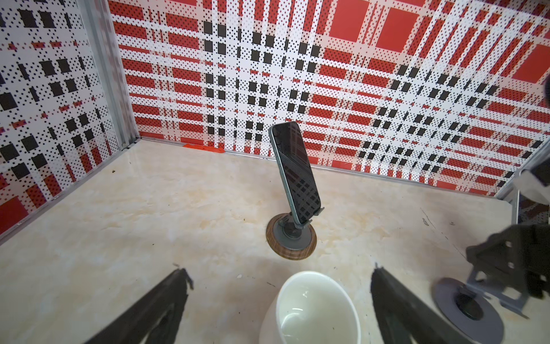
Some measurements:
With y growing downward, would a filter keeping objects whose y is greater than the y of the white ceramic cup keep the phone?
No.
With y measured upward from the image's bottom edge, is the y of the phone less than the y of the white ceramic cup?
No.
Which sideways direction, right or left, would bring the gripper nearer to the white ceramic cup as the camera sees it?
Right.
